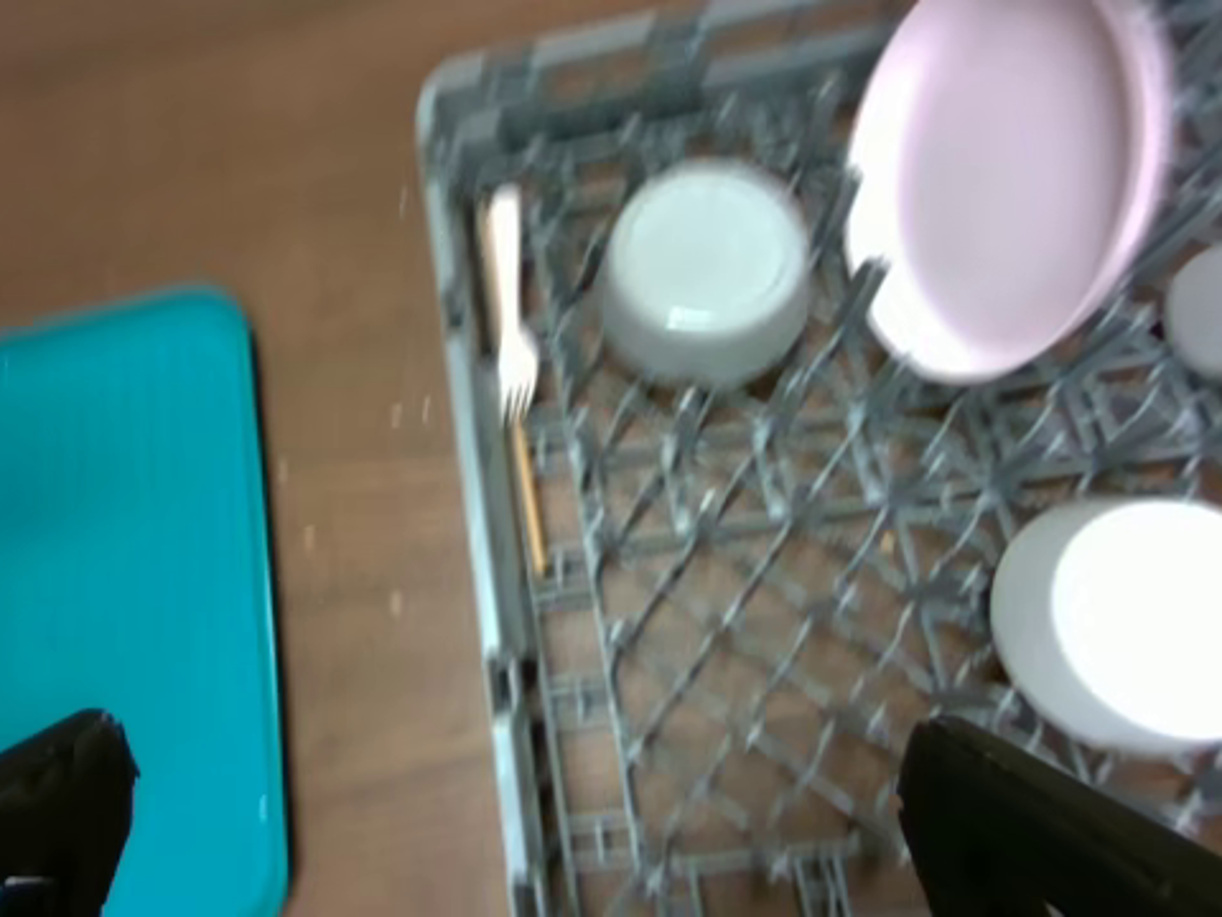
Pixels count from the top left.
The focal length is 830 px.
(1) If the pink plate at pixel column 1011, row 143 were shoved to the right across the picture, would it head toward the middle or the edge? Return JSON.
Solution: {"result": "the edge"}
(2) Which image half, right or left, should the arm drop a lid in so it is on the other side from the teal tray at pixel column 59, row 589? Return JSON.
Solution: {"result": "right"}
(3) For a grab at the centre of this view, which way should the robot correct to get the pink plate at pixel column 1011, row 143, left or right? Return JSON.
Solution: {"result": "right"}
